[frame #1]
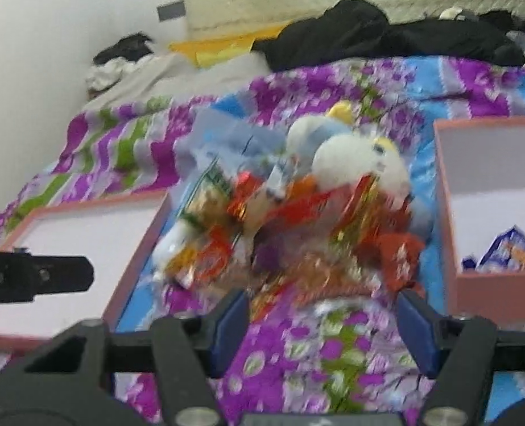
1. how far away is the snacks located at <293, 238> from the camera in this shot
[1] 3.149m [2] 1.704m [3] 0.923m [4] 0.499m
[4] 0.499m
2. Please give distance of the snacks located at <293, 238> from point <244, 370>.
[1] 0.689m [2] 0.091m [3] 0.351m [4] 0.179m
[4] 0.179m
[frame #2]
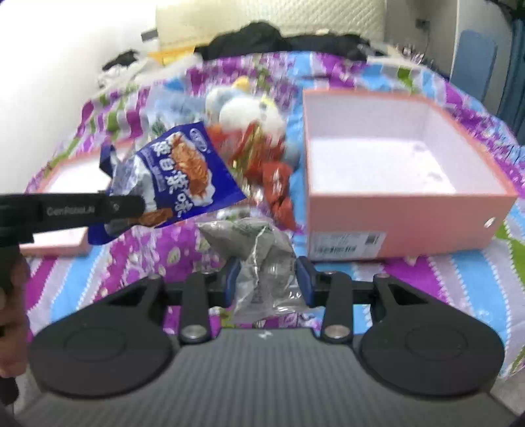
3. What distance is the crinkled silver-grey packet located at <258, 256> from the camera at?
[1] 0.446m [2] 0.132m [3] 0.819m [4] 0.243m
[2] 0.132m
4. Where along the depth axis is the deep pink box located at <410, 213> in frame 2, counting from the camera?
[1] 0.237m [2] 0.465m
[1] 0.237m
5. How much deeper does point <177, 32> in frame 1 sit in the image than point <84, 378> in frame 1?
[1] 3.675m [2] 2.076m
[2] 2.076m
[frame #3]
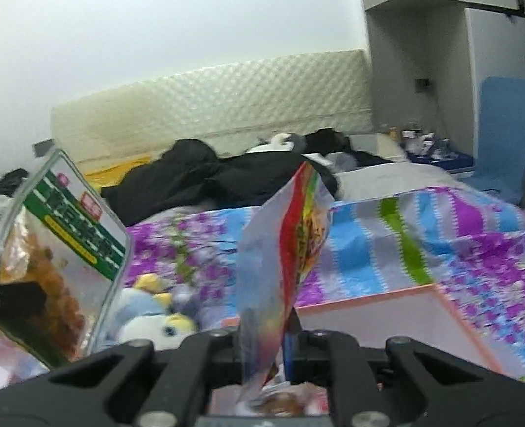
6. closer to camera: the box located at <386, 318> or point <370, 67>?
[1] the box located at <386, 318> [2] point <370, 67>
[1] the box located at <386, 318>
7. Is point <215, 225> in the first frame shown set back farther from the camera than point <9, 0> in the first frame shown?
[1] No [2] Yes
[1] No
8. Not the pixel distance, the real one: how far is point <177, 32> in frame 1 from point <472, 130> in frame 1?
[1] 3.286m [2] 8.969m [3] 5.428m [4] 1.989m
[4] 1.989m
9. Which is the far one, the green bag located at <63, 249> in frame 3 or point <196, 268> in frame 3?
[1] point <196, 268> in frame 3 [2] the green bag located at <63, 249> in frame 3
[1] point <196, 268> in frame 3
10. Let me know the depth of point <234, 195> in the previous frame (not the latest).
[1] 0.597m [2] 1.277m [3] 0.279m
[3] 0.279m
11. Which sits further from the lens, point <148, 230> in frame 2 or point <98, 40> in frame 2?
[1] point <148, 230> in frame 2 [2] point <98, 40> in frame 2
[2] point <98, 40> in frame 2
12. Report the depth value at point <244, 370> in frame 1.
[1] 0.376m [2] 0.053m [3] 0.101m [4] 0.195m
[1] 0.376m
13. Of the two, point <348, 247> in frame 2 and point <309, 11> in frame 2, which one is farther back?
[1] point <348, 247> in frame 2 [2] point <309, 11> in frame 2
[2] point <309, 11> in frame 2
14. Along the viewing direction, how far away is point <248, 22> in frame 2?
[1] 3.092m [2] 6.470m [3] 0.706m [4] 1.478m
[4] 1.478m
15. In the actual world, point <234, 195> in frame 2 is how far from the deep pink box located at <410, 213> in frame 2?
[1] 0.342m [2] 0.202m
[2] 0.202m
